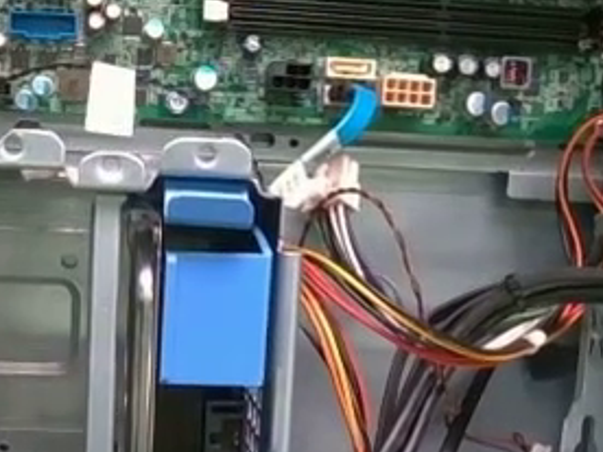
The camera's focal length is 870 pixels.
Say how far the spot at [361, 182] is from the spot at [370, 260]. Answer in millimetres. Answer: 30
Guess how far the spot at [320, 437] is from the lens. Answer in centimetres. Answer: 33.8
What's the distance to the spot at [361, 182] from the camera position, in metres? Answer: 0.336
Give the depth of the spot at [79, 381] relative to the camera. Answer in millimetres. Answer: 322
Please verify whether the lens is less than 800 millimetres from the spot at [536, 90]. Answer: yep
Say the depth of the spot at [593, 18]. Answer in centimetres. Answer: 32.9
